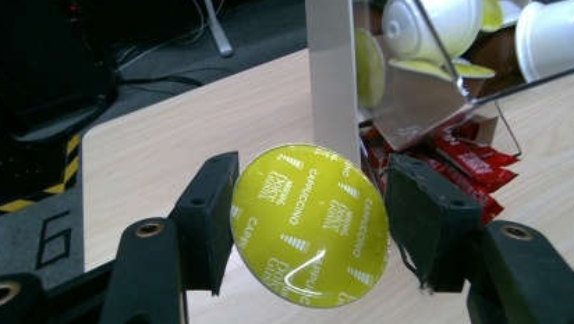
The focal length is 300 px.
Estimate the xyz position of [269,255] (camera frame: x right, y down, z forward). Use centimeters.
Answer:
(-0.5, 2.6, 8.5)

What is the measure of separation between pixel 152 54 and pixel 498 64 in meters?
2.009

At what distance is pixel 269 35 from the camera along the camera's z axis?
72.10 inches

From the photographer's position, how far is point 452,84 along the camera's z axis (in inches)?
5.10

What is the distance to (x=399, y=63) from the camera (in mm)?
165

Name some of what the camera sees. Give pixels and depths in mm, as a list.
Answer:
- coffee capsule (309, 224): 89 mm
- box (330, 66): 236 mm

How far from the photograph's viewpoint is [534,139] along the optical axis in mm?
348

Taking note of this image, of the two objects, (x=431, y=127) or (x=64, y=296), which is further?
(x=431, y=127)

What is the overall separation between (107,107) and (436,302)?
67.75 inches

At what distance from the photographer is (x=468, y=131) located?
24.2cm

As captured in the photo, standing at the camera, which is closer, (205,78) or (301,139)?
(301,139)

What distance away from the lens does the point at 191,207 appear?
0.233ft

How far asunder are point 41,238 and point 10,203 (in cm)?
28.1

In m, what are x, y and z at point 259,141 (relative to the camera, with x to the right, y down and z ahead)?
(-0.036, -0.028, 0.401)

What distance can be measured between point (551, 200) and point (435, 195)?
0.319 meters

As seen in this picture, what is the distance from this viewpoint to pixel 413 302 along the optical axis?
0.842ft

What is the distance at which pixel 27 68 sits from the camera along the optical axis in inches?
52.23

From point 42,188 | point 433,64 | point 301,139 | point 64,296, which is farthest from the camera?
point 42,188
